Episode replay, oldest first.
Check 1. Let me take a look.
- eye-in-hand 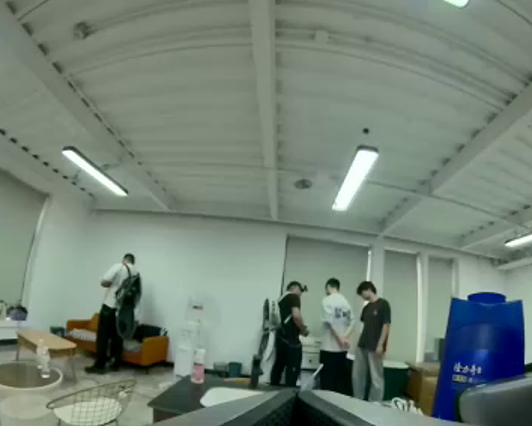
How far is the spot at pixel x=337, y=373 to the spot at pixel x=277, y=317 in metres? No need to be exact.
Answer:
I'd say 1.0 m.
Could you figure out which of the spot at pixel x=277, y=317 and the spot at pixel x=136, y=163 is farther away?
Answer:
It would be the spot at pixel x=136, y=163.
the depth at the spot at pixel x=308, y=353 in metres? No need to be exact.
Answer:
Around 2.5 m.
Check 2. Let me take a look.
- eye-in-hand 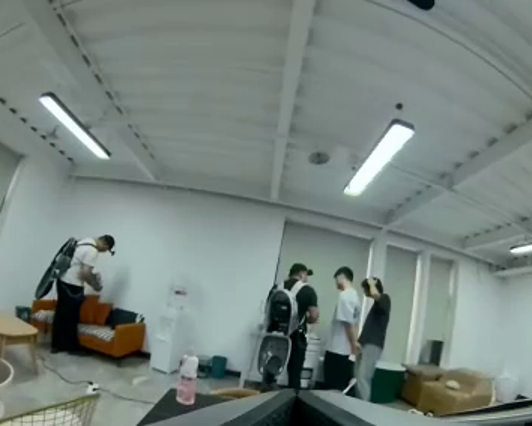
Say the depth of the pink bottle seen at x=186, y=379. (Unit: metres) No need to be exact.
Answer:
The depth is 0.7 m.
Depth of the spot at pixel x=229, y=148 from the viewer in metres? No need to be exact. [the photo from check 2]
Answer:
About 2.8 m from the camera.
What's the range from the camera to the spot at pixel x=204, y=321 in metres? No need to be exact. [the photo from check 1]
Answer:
Estimated at 3.3 m.
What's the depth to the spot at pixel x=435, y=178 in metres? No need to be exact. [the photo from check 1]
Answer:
Somewhere near 2.3 m.
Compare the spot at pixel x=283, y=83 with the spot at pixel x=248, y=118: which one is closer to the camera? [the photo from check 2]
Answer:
Going with the spot at pixel x=283, y=83.
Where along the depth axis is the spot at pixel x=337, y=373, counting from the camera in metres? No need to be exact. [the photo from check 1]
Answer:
That's 2.0 m.
